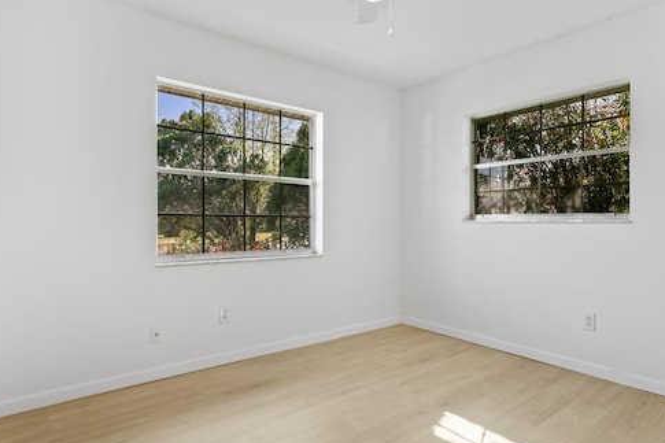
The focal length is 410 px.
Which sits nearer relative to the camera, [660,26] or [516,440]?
[516,440]

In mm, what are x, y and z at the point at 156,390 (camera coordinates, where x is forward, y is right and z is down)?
(2894, -1157, 1128)

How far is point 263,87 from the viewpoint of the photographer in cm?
357

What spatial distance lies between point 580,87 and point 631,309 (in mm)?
1667

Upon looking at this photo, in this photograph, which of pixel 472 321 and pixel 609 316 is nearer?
pixel 609 316

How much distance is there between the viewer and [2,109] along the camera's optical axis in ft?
8.54

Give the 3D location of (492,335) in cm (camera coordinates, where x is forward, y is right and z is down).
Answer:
(357, 144, 102)

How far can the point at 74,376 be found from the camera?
2.79 metres

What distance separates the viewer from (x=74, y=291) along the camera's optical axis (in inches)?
110

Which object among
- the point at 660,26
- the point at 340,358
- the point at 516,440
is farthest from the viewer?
the point at 340,358

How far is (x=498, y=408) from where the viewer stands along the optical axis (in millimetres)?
2416

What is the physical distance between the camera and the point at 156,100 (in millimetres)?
3131

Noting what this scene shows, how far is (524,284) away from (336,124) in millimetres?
2250

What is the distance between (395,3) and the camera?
2.74 m

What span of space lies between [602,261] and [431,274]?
1677mm

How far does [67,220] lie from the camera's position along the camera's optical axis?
2781 mm

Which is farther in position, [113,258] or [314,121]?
[314,121]

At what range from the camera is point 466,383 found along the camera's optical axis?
2.82 meters

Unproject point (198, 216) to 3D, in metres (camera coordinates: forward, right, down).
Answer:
(3.35, -1.03, -0.04)

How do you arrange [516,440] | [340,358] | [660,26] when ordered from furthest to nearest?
[340,358], [660,26], [516,440]

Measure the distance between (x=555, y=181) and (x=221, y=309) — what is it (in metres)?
2.88

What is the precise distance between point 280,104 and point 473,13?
5.65ft

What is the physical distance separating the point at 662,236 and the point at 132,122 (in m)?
3.64
